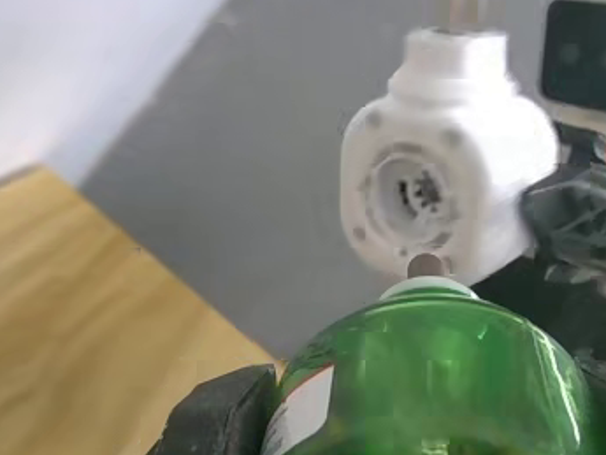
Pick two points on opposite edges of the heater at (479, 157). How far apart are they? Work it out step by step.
Real span ≈ 6.4 cm
Endpoints: (341, 144), (556, 165)
Apparent span = √((556 - 341)² + (165 - 144)²) = 216 px
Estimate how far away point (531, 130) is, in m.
0.20
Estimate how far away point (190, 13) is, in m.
0.66
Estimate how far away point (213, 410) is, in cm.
8.1
